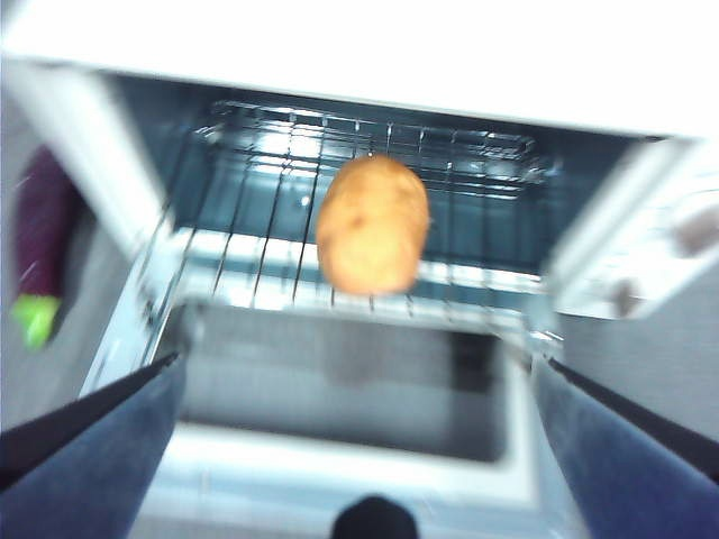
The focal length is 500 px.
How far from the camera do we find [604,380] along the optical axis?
1.221ft

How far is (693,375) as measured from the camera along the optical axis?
381 millimetres

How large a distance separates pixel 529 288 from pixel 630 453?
0.285 m

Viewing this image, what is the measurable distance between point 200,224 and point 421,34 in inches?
8.39

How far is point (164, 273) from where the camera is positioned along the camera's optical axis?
0.345 m

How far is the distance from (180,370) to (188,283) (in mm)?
257

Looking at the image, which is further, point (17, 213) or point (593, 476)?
point (17, 213)

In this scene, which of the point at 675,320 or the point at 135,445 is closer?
the point at 135,445

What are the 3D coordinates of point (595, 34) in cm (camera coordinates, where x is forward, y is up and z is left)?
(23.8, 10.9, -10.6)

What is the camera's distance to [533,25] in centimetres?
23.7

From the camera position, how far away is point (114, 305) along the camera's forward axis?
36.7 cm

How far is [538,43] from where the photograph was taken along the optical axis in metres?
0.231

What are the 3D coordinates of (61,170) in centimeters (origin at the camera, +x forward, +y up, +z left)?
(38.1, 7.3, 23.0)

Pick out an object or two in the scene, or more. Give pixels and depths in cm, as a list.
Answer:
- cream oven (337, 46): 21.9 cm
- orange-brown potato (371, 224): 25.9 cm

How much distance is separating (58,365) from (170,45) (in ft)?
0.791

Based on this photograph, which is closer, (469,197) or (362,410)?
(362,410)

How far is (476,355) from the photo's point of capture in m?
0.371

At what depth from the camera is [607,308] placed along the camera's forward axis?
0.348m
